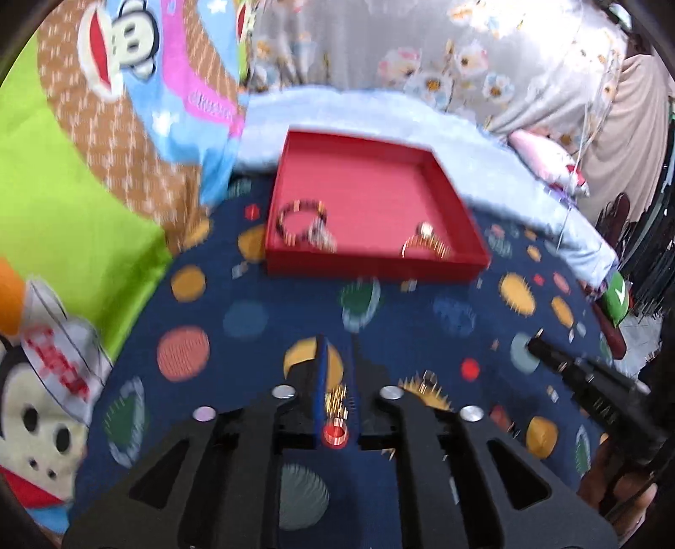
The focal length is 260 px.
Point [337, 214] and point [491, 221]: which is further from the camera?
=> point [491, 221]
Point [462, 67] and point [196, 111]: which is further from the camera?
=> point [462, 67]
Point [419, 290] and point [183, 362]: which is further from the camera?
=> point [419, 290]
Range to point [121, 292] (centimeters)? Leave out the unit.
=> 17.3
